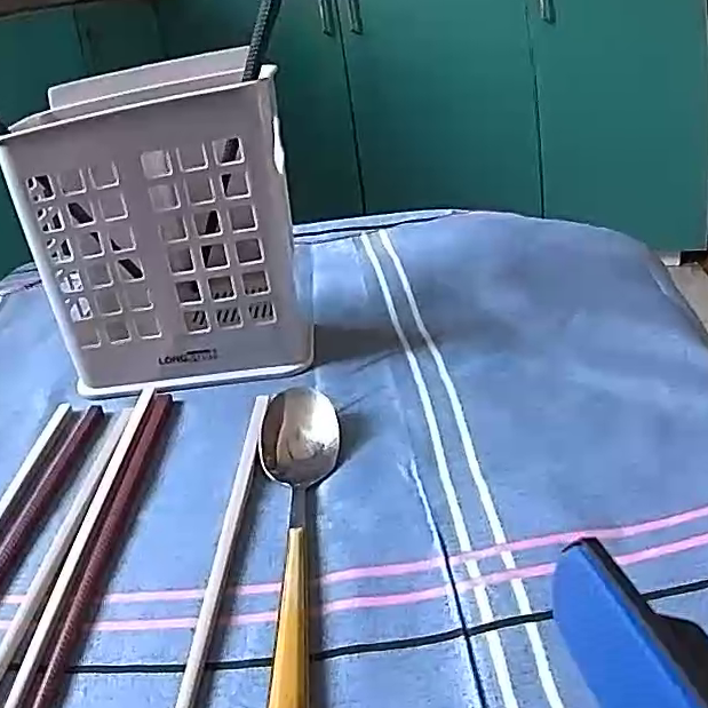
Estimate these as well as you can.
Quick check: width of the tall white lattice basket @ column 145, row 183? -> 13.6 centimeters
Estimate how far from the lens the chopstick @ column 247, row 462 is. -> 31.5 centimeters
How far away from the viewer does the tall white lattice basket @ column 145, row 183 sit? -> 33.3 centimeters
